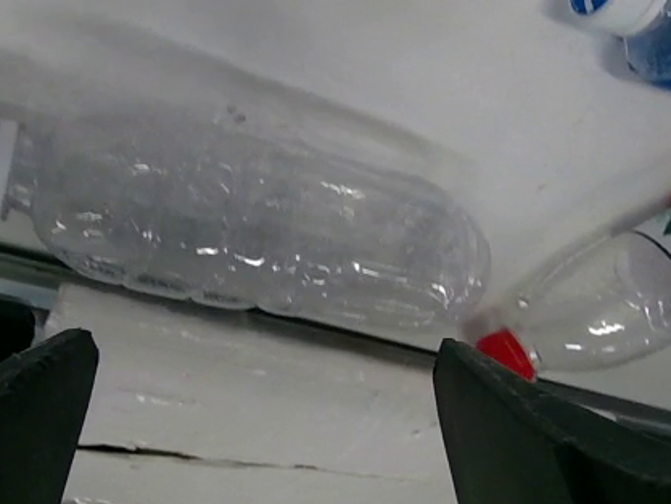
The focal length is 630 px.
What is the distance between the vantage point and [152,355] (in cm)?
29.7

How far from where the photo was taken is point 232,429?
0.344m

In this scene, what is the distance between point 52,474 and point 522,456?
0.293 feet

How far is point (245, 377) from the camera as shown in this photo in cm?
32.5

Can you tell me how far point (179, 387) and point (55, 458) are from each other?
7.67 inches

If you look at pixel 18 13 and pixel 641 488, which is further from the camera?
pixel 18 13

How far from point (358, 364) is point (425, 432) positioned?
3.49 inches

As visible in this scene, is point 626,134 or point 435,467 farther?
point 435,467

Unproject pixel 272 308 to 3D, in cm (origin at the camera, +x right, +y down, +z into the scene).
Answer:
(-3.1, 2.8, 30.6)

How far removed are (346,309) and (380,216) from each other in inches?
2.21

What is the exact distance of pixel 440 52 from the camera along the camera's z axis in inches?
10.49

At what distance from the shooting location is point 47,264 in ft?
0.866

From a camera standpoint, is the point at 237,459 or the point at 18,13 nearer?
the point at 18,13

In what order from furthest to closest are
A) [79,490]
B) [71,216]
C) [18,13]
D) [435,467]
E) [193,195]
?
[435,467] → [79,490] → [193,195] → [71,216] → [18,13]

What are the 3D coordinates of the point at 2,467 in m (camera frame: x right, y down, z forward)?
(-0.055, 0.036, 0.099)

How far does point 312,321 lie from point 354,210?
0.070m

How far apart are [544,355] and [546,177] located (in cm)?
9.4

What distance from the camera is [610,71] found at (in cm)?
30.3

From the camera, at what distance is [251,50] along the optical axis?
0.239 meters

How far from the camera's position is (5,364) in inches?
4.46

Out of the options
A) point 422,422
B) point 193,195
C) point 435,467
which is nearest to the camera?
point 193,195

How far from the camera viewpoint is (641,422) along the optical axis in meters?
0.489

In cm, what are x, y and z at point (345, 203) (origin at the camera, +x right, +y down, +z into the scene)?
(0.4, -2.2, 29.1)
